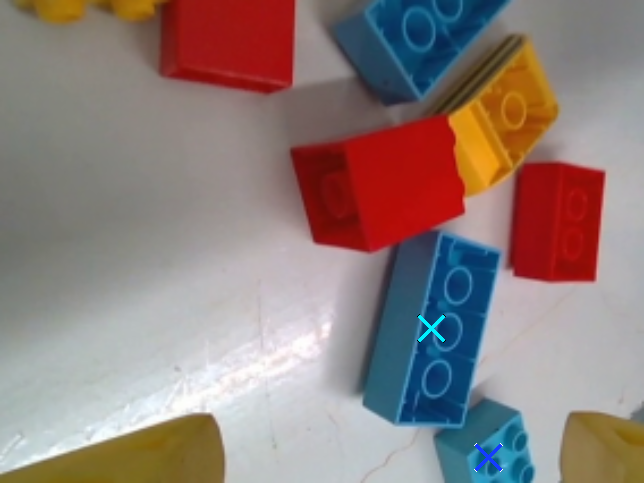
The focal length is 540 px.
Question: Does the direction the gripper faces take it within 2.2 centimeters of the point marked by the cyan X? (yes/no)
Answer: no

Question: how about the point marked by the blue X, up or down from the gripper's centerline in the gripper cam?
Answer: down

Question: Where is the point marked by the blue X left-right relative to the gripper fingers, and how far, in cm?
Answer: right: 3.7

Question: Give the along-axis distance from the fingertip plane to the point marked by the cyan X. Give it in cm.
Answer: 7.9

